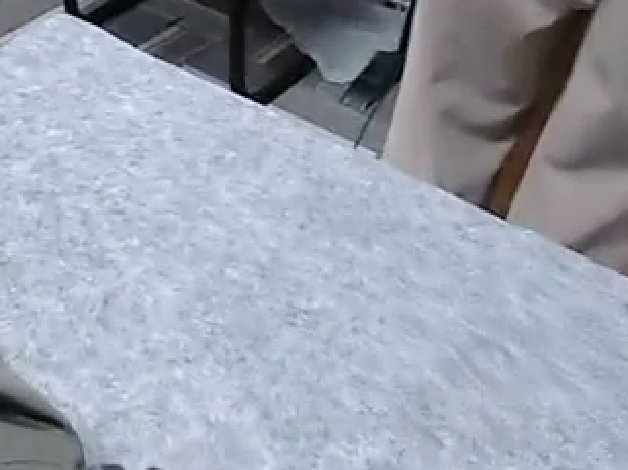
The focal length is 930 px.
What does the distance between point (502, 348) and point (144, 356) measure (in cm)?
17.8

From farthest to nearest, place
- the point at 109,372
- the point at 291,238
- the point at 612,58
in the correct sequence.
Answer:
the point at 612,58, the point at 291,238, the point at 109,372

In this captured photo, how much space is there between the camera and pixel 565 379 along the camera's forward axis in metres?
0.47

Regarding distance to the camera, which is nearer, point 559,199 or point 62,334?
point 62,334

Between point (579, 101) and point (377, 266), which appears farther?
point (579, 101)

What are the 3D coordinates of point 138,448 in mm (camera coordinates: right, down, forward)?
(-79, 97, 409)

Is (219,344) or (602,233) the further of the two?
(602,233)

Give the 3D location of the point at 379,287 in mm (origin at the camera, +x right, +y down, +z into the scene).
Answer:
(34, 28, 501)

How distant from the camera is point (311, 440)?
0.42 m

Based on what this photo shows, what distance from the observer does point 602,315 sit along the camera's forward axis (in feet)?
1.66

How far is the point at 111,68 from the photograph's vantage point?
62.0cm

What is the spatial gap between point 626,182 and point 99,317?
0.53 m

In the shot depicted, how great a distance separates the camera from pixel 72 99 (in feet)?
1.95

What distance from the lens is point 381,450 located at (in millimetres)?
425

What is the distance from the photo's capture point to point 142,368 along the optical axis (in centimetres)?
44.4

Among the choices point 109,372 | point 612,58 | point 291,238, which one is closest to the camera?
point 109,372

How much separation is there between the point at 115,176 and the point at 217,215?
6.8 centimetres

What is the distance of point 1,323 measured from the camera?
45.5 cm

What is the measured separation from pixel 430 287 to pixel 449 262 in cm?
2.2

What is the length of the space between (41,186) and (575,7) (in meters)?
0.48

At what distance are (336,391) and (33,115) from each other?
0.27m

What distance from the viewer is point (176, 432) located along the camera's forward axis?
1.374ft

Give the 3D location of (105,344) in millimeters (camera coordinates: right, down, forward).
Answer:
(-103, 54, 453)
